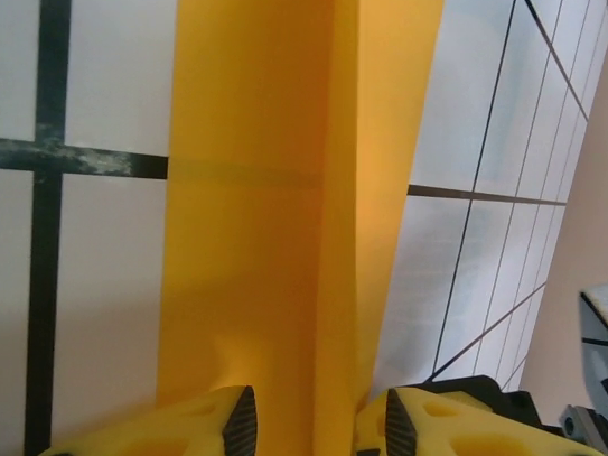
**Question:** Compute the depth of the point at (568, 7) in camera coordinates. Reply in plain English.
**Answer:** The point at (568, 7) lies at roughly 30.3 centimetres from the camera.

**Question:** what depth is the point at (146, 240) at
Reply in plain English.
**Answer:** From the viewpoint of this photo, the point at (146, 240) is 7.9 centimetres away.

**Question:** Guess how far the paper at (249, 197) is from the lens. Reply in plain English.
**Answer:** Relative to the camera, the paper at (249, 197) sits at a depth of 9.7 centimetres.

**Question:** The point at (194, 436) is how far from the camera? Reply in plain English.
**Answer:** In camera coordinates, the point at (194, 436) has a depth of 6.9 centimetres.

**Question:** Looking at this photo, what's the depth of the point at (245, 208)? Reply in plain English.
**Answer:** Relative to the camera, the point at (245, 208) sits at a depth of 9.7 centimetres.

**Question:** Tell me which of the point at (411, 349) and the point at (259, 183) sits nearer to the lens. Reply in plain English.
**Answer:** The nearer to the camera, of the point at (411, 349) and the point at (259, 183), is the point at (259, 183).

